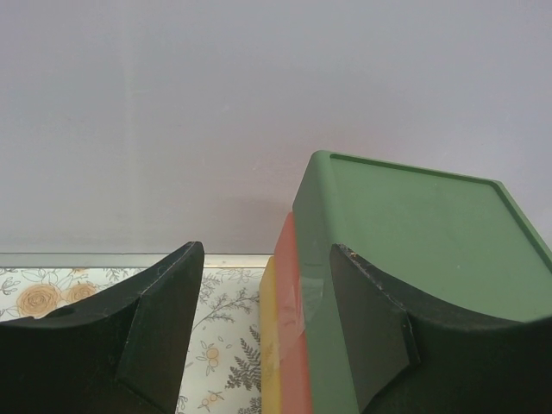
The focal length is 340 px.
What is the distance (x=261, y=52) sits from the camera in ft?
0.931

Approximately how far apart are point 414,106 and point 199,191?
9.82 inches

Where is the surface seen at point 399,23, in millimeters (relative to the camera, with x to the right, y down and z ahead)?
(110, -157, 281)

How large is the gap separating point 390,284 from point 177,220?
0.349m

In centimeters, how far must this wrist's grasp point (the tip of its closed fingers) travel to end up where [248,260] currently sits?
32.7

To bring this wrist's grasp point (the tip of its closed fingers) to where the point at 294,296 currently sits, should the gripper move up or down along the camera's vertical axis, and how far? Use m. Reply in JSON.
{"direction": "down", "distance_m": 0.053}

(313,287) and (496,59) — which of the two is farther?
(496,59)

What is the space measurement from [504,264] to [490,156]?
246 millimetres

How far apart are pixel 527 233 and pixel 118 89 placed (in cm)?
35.6

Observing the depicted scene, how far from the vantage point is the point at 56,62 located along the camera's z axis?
0.264m

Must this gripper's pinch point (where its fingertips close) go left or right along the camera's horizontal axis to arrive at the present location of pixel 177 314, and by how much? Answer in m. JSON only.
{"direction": "left", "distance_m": 0.029}

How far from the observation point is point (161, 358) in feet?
0.318

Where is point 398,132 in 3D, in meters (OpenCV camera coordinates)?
(0.143, -0.086, 0.374)

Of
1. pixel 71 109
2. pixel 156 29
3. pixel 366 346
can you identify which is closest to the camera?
pixel 366 346

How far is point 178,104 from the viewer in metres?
0.309

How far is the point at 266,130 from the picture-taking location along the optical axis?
1.132 feet

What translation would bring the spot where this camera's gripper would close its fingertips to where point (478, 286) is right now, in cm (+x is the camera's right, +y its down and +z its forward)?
(13.6, 3.1, 6.7)

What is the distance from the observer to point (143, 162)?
0.348m

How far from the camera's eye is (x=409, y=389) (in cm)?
7.0

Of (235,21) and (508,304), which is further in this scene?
(235,21)

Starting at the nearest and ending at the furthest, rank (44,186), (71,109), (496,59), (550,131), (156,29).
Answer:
(156,29)
(71,109)
(496,59)
(44,186)
(550,131)

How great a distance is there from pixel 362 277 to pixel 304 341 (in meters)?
0.158

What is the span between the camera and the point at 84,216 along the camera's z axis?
38.4 centimetres

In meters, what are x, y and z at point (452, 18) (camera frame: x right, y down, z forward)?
(0.156, -0.163, 0.284)

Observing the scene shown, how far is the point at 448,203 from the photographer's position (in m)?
0.268

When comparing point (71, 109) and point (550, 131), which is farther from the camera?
point (550, 131)

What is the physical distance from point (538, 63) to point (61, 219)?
52.9cm
